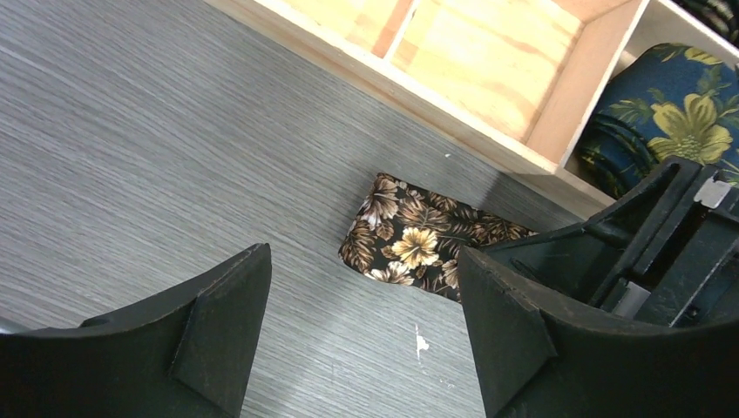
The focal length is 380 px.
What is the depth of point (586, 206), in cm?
23.0
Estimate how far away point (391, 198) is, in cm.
22.1
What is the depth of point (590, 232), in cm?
16.9
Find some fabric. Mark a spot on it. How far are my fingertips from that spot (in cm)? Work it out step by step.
Where the fingertips would meet: at (363, 256), depth ≈ 14.9 cm
Fabric: at (411, 230), depth ≈ 21.8 cm
Ahead = object depth − fingertip depth = 21.8 − 14.9 = 6.9 cm
Right of the fingertips ≈ 2.7 cm
Down from the fingertips ≈ -0.7 cm
Distance = √(ahead² + right² + down²) = √(6.9² + 2.7² + (-0.7)²) = 7.4 cm
